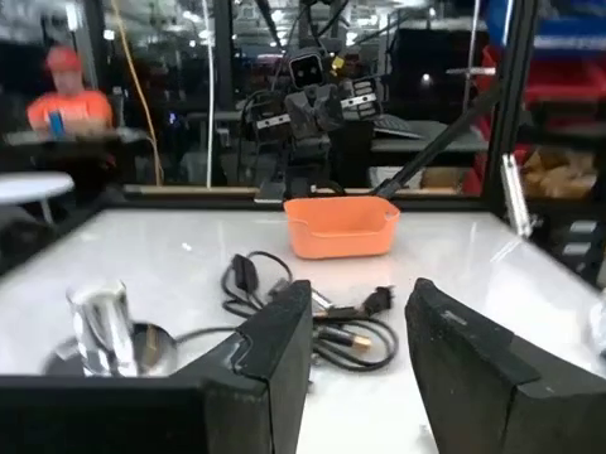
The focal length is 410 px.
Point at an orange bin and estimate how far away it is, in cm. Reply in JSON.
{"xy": [360, 220], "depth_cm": 65.3}
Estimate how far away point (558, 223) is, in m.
0.764
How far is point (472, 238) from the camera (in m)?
0.632
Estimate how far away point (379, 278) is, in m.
0.506
